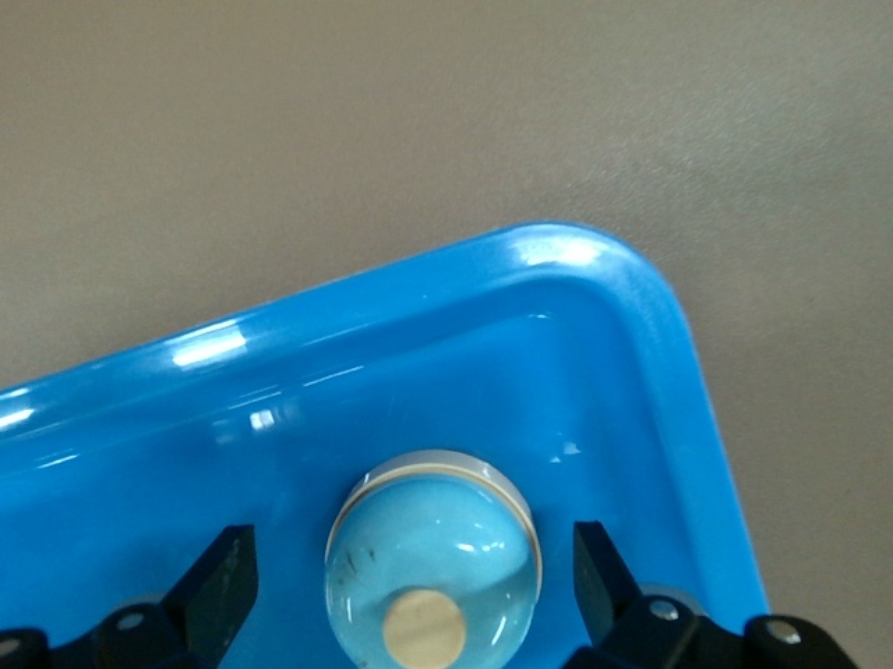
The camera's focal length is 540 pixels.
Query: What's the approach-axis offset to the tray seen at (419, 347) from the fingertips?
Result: Around 0.2in.
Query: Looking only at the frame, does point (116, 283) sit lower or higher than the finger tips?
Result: Higher.
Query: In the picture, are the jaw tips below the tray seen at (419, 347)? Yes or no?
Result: Yes.
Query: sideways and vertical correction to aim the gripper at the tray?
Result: Right 0.1in; up 2.2in.
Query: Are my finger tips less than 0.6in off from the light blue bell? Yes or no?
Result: No.
